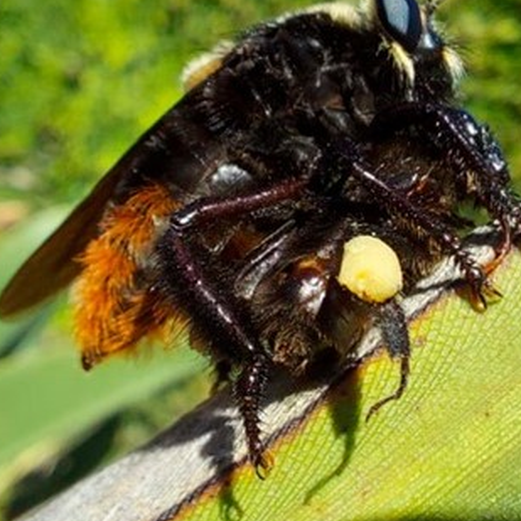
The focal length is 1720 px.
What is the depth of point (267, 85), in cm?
8.5
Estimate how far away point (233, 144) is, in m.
0.083
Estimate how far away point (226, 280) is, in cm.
7.8
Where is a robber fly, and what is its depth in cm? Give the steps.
Position in the image: (285, 198)
Opposite edges: (2, 314), (457, 81)
Size in pixels = √((457 - 2)² + (314 - 81)²) = 511 px
Real size ≈ 2.4 cm
Depth = focal length · real size / size in pixels = 1720 · 2.4 / 511 = 8.1 cm
